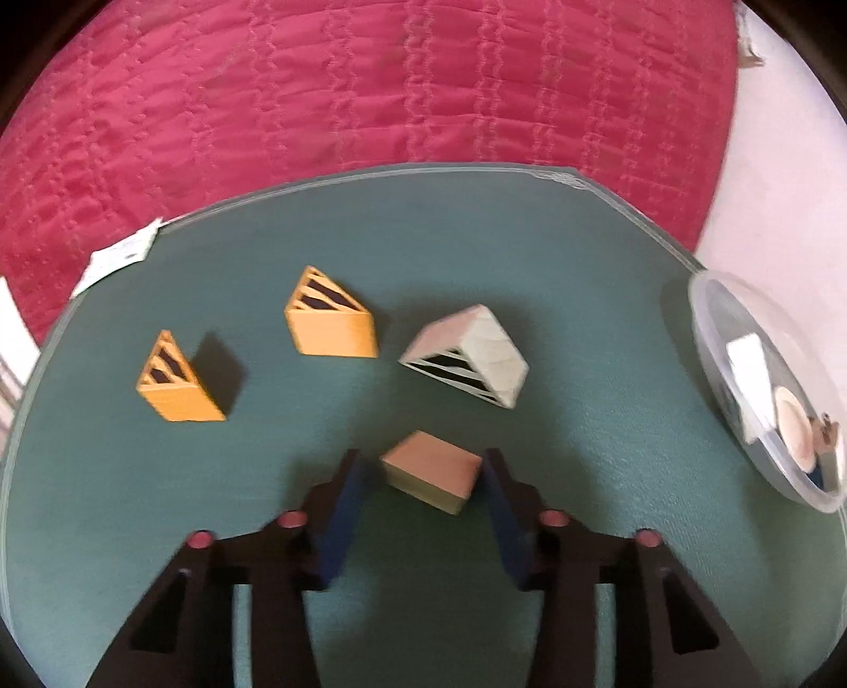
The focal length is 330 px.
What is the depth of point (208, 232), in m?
0.276
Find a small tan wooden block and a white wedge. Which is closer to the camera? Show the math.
Small tan wooden block: pixel (432, 470), depth ≈ 10.4 cm
White wedge: pixel (470, 360), depth ≈ 13.4 cm
Depths: 10.4 < 13.4
Closer: small tan wooden block
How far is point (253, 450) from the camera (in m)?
0.130
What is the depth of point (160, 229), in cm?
30.6
